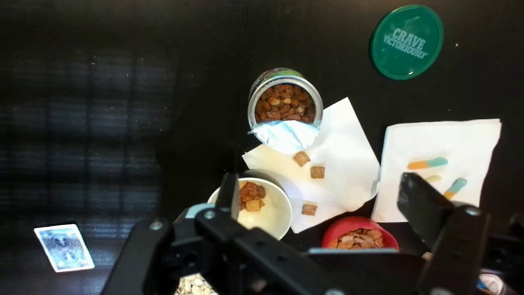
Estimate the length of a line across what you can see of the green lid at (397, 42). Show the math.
True span ≈ 8.7 cm
Opposite edges: (372, 42), (442, 42)
Span in pixels = 442 − 372 = 70 px
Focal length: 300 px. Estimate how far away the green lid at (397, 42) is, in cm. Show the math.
Distance from the camera = focal length × true span / span in pixels = 300 × 8.7 / 70 = 37.3 cm
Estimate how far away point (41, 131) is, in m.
0.40
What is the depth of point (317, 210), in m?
0.47
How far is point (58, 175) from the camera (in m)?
0.43
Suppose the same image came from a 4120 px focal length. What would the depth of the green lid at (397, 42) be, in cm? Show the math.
Distance from the camera = focal length × true span / span in pixels = 4120 × 8.7 / 70 = 512.1 cm
